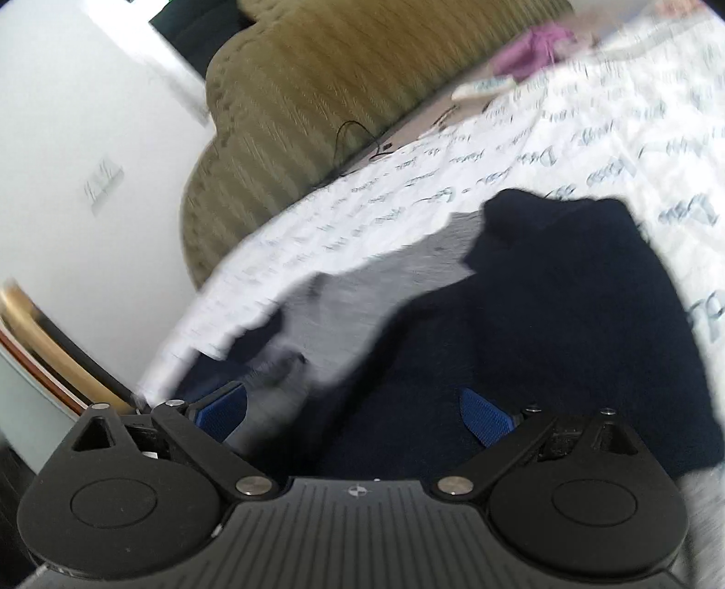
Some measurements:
depth of the small grey sweater seen at (360, 296):
10.5 inches
farther from camera (pixel (179, 232) vs pixel (632, 406)):
pixel (179, 232)
shallower of the olive padded headboard seen at (337, 66) and pixel (338, 189):
pixel (338, 189)
pixel (530, 425) z distance from camera:
3.0 inches
Euclidean the small grey sweater seen at (360, 296)–the olive padded headboard seen at (337, 66):
35.8 inches
farther item, pixel (418, 142) vs pixel (564, 206):
pixel (418, 142)
pixel (564, 206) ↔ pixel (603, 229) distance:
1.5 inches
